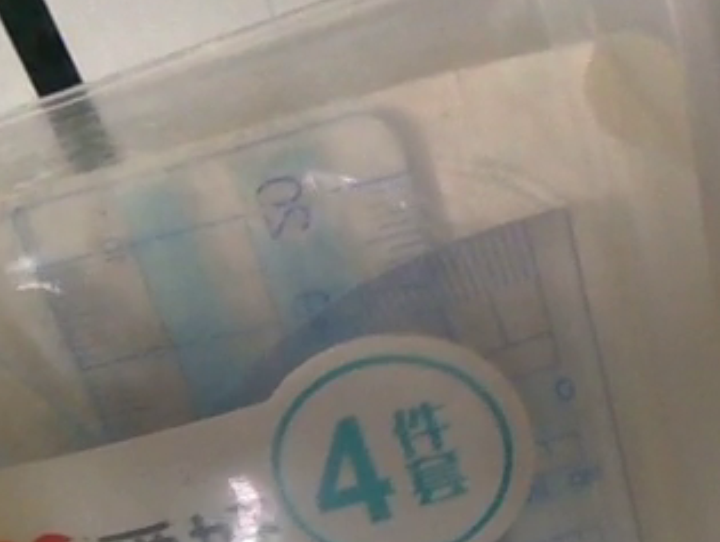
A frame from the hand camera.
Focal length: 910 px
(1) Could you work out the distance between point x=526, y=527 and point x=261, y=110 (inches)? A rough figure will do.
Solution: 2 inches.
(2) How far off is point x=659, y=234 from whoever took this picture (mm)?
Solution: 83 millimeters.
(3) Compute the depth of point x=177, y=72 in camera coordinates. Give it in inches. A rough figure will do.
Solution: 3 inches.
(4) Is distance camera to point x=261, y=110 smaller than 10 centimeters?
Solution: Yes.
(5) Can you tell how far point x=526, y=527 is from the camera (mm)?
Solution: 91 millimeters.
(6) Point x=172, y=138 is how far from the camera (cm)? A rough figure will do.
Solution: 8 centimeters.
